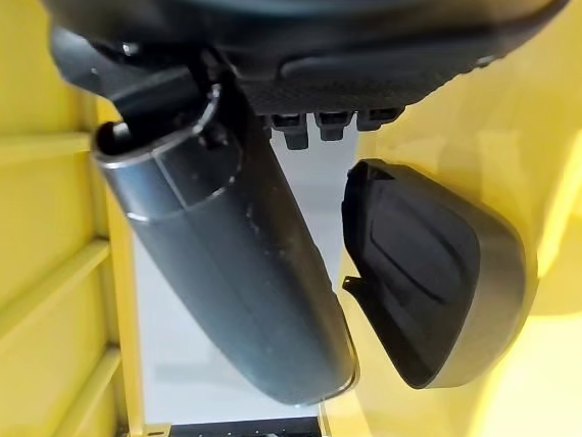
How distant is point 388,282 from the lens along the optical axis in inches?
11.37

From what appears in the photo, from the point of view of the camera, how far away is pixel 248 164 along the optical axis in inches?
2.41

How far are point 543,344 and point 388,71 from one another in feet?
0.69

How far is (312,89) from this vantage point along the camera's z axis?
70 millimetres

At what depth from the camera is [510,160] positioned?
8.45 inches

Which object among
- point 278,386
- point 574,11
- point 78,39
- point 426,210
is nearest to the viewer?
point 78,39

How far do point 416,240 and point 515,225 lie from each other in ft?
0.23

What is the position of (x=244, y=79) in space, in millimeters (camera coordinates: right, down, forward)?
(-9, -28, 61)

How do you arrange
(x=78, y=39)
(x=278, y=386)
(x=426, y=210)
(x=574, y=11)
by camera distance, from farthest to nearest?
1. (x=426, y=210)
2. (x=574, y=11)
3. (x=278, y=386)
4. (x=78, y=39)

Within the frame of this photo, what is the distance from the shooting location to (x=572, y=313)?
165 mm

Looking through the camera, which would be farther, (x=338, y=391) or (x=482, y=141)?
(x=482, y=141)

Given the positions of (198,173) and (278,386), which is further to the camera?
(278,386)

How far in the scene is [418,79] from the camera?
2.55 inches

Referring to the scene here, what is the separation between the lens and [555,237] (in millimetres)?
177

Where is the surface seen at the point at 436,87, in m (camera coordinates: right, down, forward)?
(0.034, -0.031, 0.071)

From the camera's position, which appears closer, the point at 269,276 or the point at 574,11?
the point at 269,276

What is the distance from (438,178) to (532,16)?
10.53 inches

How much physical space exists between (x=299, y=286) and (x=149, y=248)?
34 millimetres

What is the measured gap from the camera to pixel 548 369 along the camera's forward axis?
17.7 centimetres

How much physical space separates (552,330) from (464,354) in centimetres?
5.5

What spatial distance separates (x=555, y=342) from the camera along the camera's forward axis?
0.570 ft

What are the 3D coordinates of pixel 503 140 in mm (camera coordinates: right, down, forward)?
(157, -58, 221)

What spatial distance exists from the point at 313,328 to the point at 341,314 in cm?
1.8
